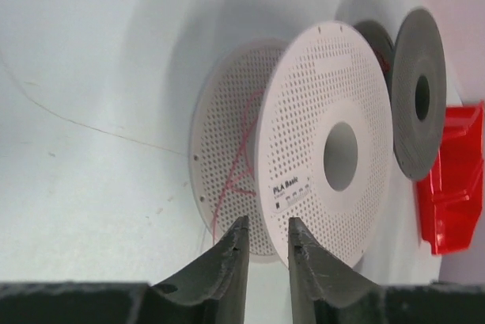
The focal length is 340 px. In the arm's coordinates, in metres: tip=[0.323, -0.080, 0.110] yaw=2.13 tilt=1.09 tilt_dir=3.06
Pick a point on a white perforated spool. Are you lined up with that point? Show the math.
White perforated spool: pixel (327, 87)
Spot straight below the gripper: (150, 204)
Gap right in the image ≈ 0.102 m
Gap up in the image ≈ 0.079 m
Image right, in the arm's axes = (cos(yaw), sin(yaw)) = (cos(2.13), sin(2.13)) = (-0.531, 0.848)
Image up, in the arm's axes = (-sin(yaw), cos(yaw)) = (-0.848, -0.531)
Move = gap right * image right + gap up * image up = 0.102 * (-0.531, 0.848) + 0.079 * (-0.848, -0.531) = (-0.121, 0.045) m
New position = tip + move = (0.323, -0.080) + (-0.121, 0.045) = (0.202, -0.035) m
Distance to move = sqrt((-0.121)^2 + 0.045^2) = 0.129 m
Lined up (within 0.02 m)? 0.129 >= 0.02, so no
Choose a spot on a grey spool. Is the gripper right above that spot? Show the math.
Grey spool: pixel (418, 69)
Spot straight below the gripper: (150, 204)
Gap right in the image ≈ 0.292 m
Gap up in the image ≈ 0.126 m
Image right, in the arm's axes = (cos(yaw), sin(yaw)) = (cos(2.13), sin(2.13)) = (-0.531, 0.848)
Image up, in the arm's axes = (-sin(yaw), cos(yaw)) = (-0.848, -0.531)
Move = gap right * image right + gap up * image up = 0.292 * (-0.531, 0.848) + 0.126 * (-0.848, -0.531) = (-0.262, 0.181) m
New position = tip + move = (0.323, -0.080) + (-0.262, 0.181) = (0.061, 0.101) m
Distance to move = sqrt((-0.262)^2 + 0.181^2) = 0.318 m
Lined up (within 0.02 m)? 0.318 >= 0.02, so no
